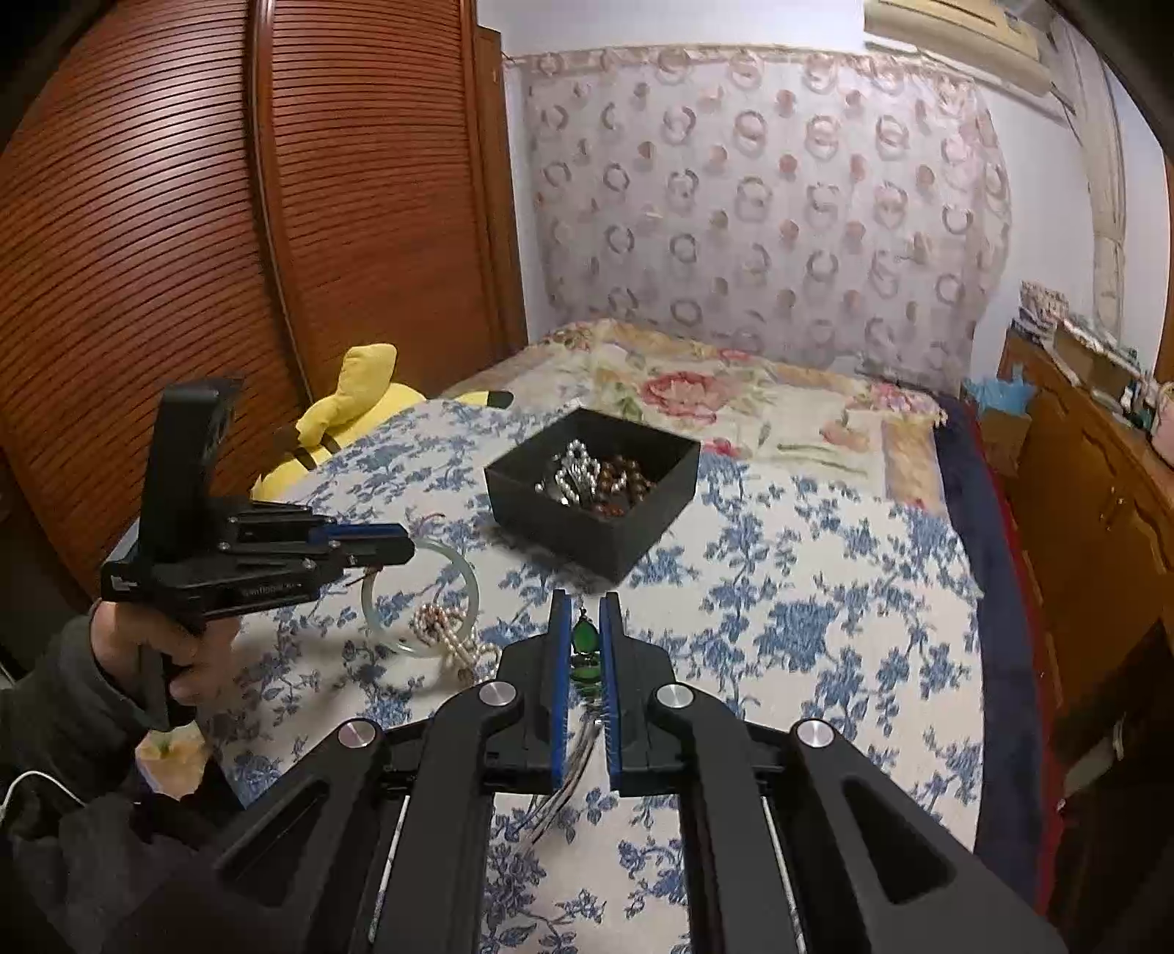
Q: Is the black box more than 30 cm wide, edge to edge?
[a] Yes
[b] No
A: [b] No
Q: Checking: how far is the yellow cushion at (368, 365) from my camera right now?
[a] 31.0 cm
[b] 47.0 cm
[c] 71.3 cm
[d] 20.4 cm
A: [c] 71.3 cm
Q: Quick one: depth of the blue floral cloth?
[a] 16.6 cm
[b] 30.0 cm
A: [b] 30.0 cm
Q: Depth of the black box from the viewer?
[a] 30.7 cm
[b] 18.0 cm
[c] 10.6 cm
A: [a] 30.7 cm
